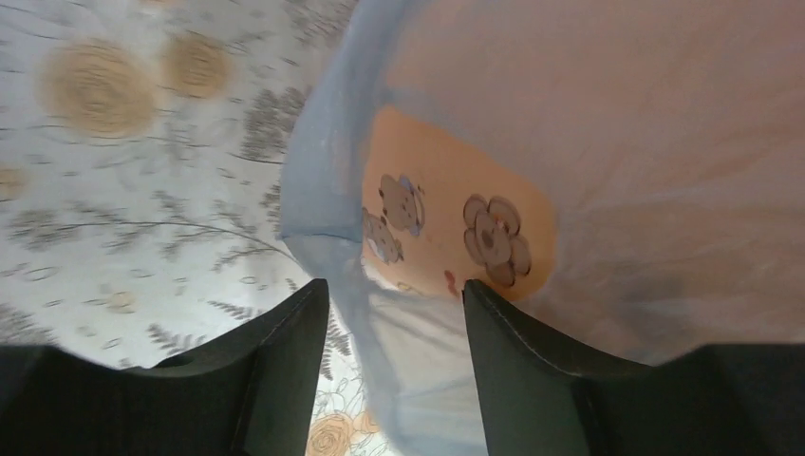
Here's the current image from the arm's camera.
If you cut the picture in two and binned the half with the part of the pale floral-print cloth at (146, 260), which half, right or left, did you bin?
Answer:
Left.
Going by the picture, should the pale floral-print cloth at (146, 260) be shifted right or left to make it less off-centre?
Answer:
Right.
